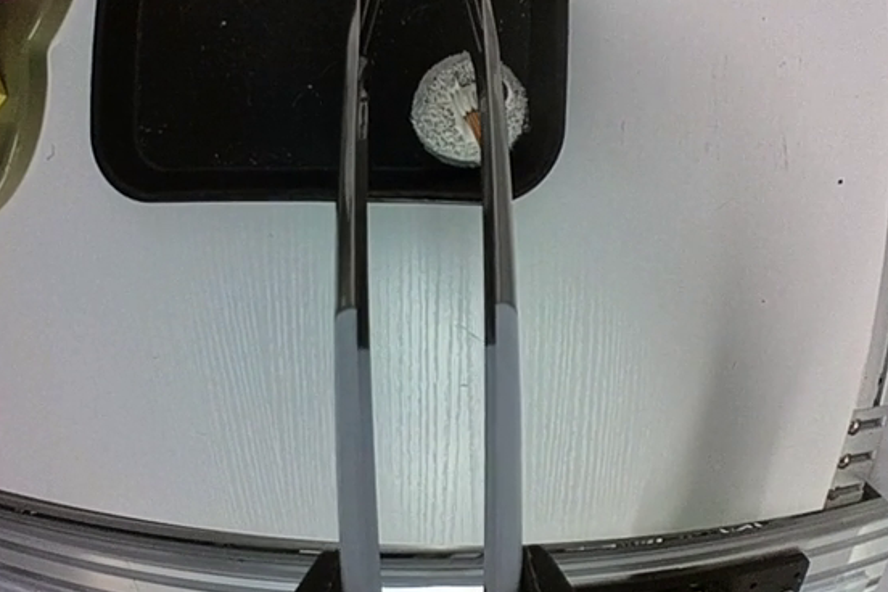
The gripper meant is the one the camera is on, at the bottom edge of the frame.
Prompt: distance gripper fingertips→the black tray seen at (226, 4) in inches? No need to be exact.
Response: 11

